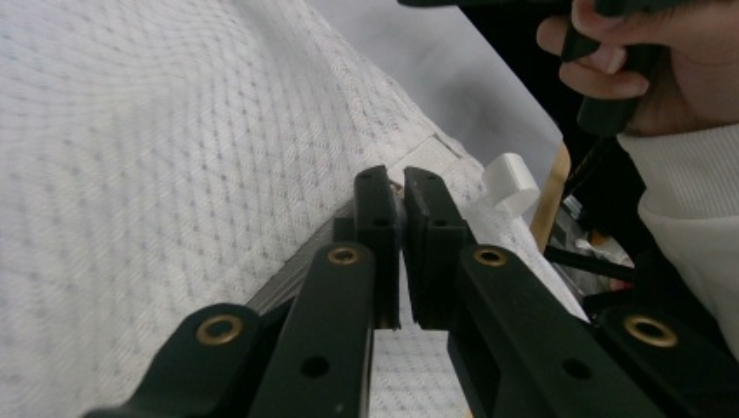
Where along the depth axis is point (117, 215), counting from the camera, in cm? Maybe 11.6 cm.
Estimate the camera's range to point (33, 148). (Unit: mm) Depth: 110 mm.
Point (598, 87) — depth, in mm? It's 186 mm away.
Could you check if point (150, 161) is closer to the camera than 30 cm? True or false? true
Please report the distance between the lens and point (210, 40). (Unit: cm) 15.6 cm from the camera.
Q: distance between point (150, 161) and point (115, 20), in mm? About 61 mm apart.
